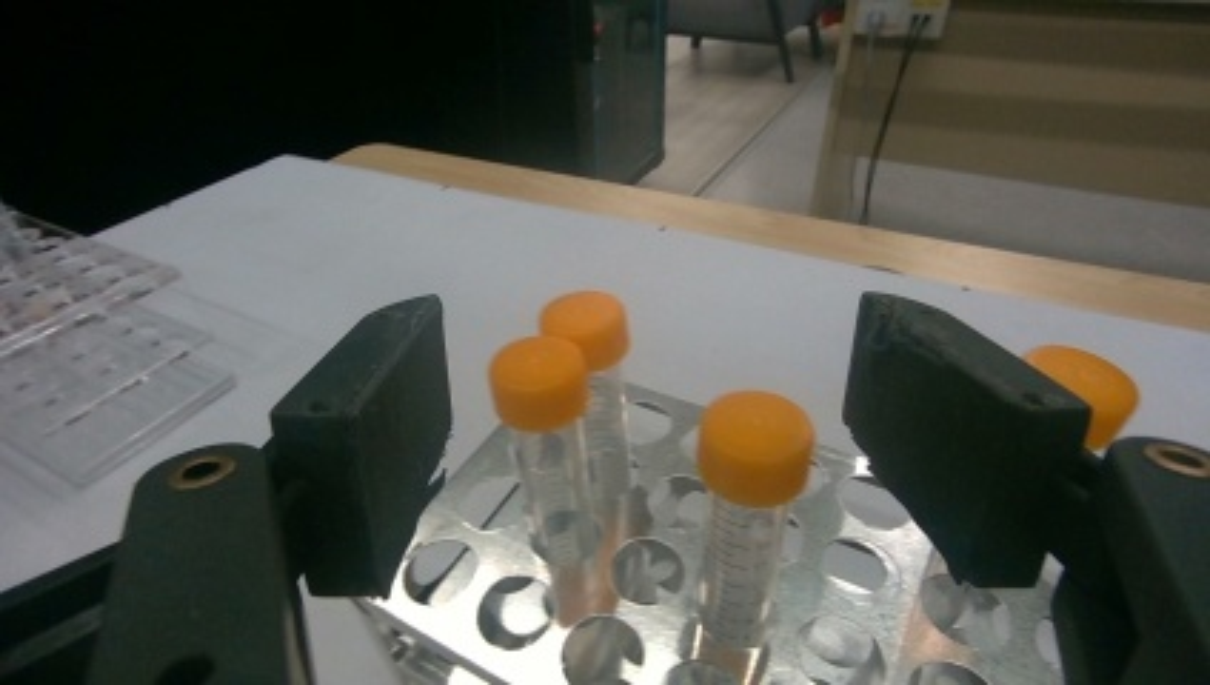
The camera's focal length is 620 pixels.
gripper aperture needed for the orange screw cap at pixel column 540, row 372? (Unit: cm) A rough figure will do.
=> It's about 2 cm across.
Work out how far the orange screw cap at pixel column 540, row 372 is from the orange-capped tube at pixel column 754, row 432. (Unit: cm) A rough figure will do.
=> About 4 cm.
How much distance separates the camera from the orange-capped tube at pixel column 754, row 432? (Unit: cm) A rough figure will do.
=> Roughly 11 cm from the viewpoint.
